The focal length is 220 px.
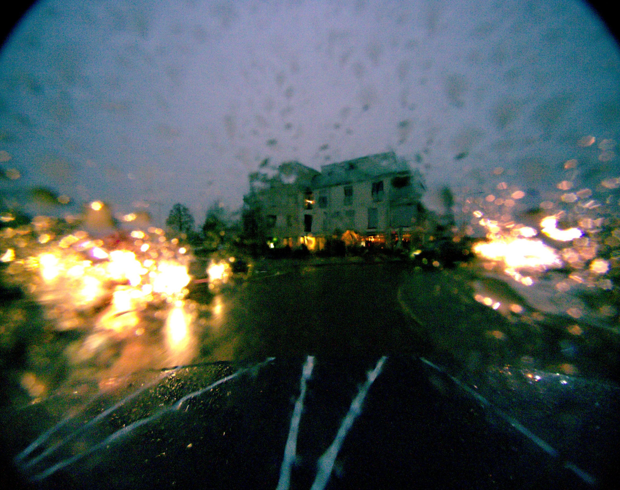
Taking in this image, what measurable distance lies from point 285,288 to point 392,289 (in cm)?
388

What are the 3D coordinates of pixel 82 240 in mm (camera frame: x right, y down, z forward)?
(-55618, -1764, 53004)

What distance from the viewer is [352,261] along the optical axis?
18851mm

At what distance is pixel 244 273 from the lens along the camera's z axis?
35.6 ft

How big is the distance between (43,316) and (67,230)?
6988 cm

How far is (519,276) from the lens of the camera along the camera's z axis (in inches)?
275

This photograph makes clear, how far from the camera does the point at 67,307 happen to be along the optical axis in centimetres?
606

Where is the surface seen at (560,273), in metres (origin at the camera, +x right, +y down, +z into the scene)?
(7.67, 0.80, 6.70)

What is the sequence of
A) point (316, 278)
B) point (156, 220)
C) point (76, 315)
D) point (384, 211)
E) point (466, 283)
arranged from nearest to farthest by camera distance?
point (76, 315) < point (466, 283) < point (316, 278) < point (384, 211) < point (156, 220)

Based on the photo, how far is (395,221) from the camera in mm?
24592

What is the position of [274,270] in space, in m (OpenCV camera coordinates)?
(-2.38, 1.55, 14.31)

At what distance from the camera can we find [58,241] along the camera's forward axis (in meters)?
49.8

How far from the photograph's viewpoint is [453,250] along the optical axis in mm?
12740

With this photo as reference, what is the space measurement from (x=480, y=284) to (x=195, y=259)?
9.33m

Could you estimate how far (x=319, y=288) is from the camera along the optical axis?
319 inches

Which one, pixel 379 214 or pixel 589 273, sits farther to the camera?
pixel 379 214

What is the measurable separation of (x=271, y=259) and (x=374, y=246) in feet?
55.9

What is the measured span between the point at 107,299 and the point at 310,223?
25116mm

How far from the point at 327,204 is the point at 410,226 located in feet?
36.0

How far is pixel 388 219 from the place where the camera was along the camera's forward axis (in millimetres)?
25097

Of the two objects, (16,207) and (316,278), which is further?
(16,207)

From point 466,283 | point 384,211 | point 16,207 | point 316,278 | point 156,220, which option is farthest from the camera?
point 156,220

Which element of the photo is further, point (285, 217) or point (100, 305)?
point (285, 217)
